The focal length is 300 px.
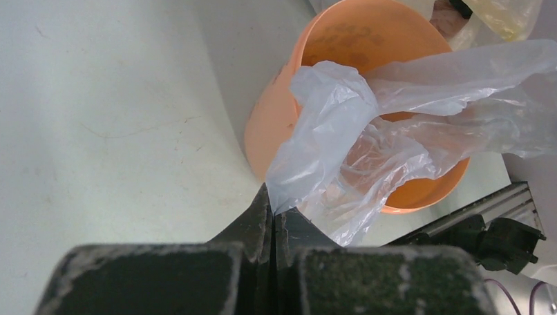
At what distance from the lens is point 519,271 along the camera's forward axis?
508 millimetres

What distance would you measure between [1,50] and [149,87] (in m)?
0.185

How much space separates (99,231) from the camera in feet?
1.313

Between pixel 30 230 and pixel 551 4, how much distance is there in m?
1.013

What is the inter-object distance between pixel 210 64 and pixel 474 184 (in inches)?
25.46

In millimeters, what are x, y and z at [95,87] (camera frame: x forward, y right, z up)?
(426, -265, 102)

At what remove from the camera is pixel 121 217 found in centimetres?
41.3

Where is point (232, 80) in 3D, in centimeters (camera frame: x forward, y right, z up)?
(50.7, -7.9, 13.2)

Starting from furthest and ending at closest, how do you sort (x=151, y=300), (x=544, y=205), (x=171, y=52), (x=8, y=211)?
(x=544, y=205)
(x=171, y=52)
(x=8, y=211)
(x=151, y=300)

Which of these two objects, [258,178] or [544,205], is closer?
[258,178]

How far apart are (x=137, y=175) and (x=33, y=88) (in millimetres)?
177

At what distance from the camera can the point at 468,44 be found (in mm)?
562

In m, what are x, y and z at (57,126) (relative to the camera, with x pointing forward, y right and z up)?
(0.401, -0.301, 0.043)

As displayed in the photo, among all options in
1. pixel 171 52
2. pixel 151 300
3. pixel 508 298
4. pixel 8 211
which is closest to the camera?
pixel 151 300

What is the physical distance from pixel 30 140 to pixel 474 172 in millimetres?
854

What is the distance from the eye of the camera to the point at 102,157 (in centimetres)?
41.5

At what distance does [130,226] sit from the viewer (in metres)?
0.415

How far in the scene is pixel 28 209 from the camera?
0.375 meters

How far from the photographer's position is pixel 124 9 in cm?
45.9

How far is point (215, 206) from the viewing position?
46.4cm

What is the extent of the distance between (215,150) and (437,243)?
0.490 m

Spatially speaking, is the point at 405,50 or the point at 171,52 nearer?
the point at 405,50

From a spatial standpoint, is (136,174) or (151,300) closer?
(151,300)
